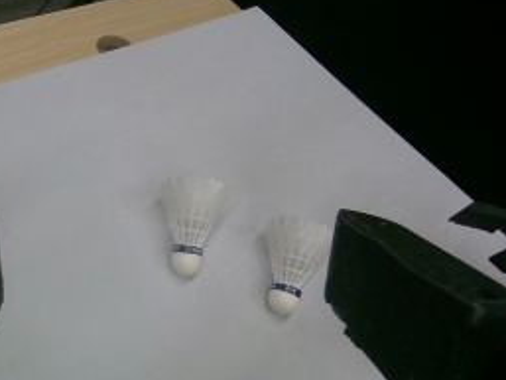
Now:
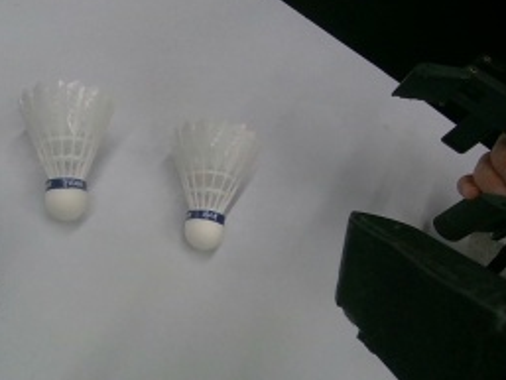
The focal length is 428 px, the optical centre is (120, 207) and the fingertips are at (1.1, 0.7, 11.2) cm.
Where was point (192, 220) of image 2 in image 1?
[276, 290]
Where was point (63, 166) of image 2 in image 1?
[190, 236]
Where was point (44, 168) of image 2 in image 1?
[172, 233]
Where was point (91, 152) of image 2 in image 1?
[209, 228]
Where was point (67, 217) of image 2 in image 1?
[185, 273]
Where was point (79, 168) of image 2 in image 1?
[200, 239]
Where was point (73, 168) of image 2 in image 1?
[196, 238]
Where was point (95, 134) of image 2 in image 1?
[214, 216]
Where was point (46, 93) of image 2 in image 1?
[185, 183]
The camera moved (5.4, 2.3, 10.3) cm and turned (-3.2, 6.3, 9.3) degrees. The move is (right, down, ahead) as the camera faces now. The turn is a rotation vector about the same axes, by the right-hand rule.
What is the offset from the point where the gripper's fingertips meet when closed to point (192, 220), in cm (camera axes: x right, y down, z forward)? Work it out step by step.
Same point in image 1: (276, 290)
Lens distortion: small
Corrected for the turn = (276, 290) rotated by (3.2, -6.3, -9.3) degrees = (233, 242)
Disparity in x = 233 - 192 = 41 px
Pixels from centre = 233 - 120 = 113 px
Depth = (focal length * move right - pixels from centre * move ahead) / disparity = (428 * 5.4 - 113 * 10.3) / 41 = (2311.2 - 1163.9) / 41 = 1147.3 / 41 = 28.0 cm
Right of the camera = (x - centre x) * depth / focal length = (192 - 120) * 28.0 / 428 = 4.7 cm
Down from the camera = (y - centre y) * depth / focal length = (220 - 207) * 28.0 / 428 = 0.9 cm
From the fingertips = (right, down, depth) - fingertips = (4.7, 0.9, 28.0) - (1.1, 0.7, 11.2) = (3.6, 0.2, 16.8) cm
Would closing now pinch that exact spot? no
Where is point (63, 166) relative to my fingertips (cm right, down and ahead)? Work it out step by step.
Same point in image 1: (190, 236)
Lens distortion: small
Corrected for the turn = (190, 236) rotated by (3.2, -6.3, -9.3) degrees = (144, 204)
Disparity in x = 144 - 63 = 81 px
Pixels from centre = 144 - 120 = 24 px
Depth = (focal length * move right - pixels from centre * move ahead) / disparity = (428 * 5.4 - 24 * 10.3) / 81 = (2311.2 - 247.2) / 81 = 2064 / 81 = 25.5 cm
Right of the camera = (x - centre x) * depth / focal length = (63 - 120) * 25.5 / 428 = -3.4 cm
Down from the camera = (y - centre y) * depth / focal length = (166 - 207) * 25.5 / 428 = -2.4 cm
From the fingertips = (right, down, depth) - fingertips = (-3.4, -2.4, 25.5) - (1.1, 0.7, 11.2) = (-4.5, -3.1, 14.3) cm
Would closing now pinch that exact spot? no
